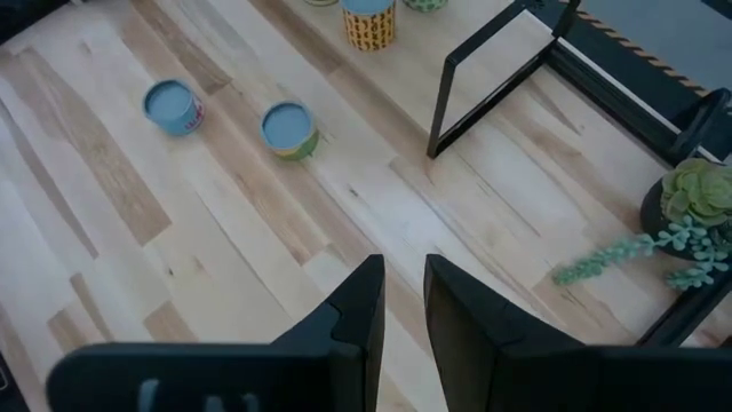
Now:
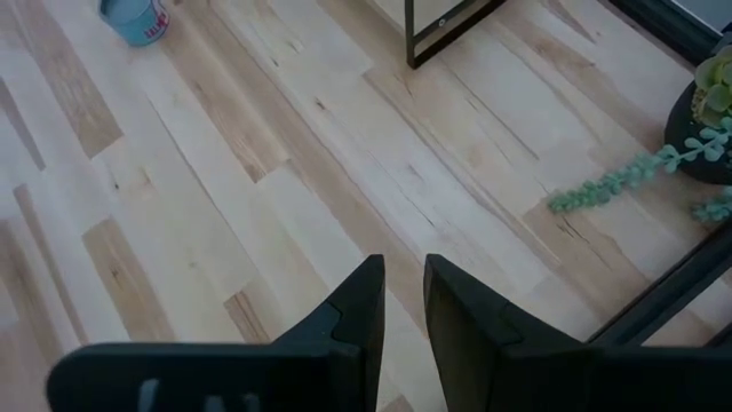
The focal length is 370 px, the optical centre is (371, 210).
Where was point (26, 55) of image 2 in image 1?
[68, 146]
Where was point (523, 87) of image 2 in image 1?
[525, 174]
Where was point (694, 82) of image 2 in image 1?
[661, 183]
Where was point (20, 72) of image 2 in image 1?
[63, 163]
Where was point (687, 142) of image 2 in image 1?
[660, 234]
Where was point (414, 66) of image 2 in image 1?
[433, 157]
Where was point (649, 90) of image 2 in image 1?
[625, 176]
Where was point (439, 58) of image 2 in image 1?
[453, 148]
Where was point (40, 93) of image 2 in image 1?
[85, 183]
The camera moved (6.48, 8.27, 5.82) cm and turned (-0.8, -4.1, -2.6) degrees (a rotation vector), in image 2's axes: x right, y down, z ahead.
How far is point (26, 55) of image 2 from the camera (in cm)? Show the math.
In image 1: (68, 146)
Lens distortion: small
Corrected for the turn = (68, 146) rotated by (0.8, 4.1, 2.6) degrees = (112, 132)
Shift in x = 112 − 26 = 86 px
Pixels from centre = 112 − 371 = -259 px
Depth = (focal length × move right − pixels from centre × move ahead) ÷ shift = (370 × 6.48 − (-259) × 5.82) ÷ 86 = (2397.6 − (-1507.38)) ÷ 86 = 3904.98 ÷ 86 = 45.4 cm
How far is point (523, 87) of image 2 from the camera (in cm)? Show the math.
In image 1: (525, 174)
Lens distortion: small
Corrected for the turn = (525, 174) rotated by (0.8, 4.1, 2.6) degrees = (559, 175)
Shift in y = 175 − 87 = 88 px
Pixels from centre = 175 − 210 = -35 px
Depth = (focal length × move down − pixels from centre × move ahead) ÷ shift = (370 × 8.27 − (-35) × 5.82) ÷ 88 = (3059.9 − (-203.7)) ÷ 88 = 3263.6 ÷ 88 = 37.1 cm
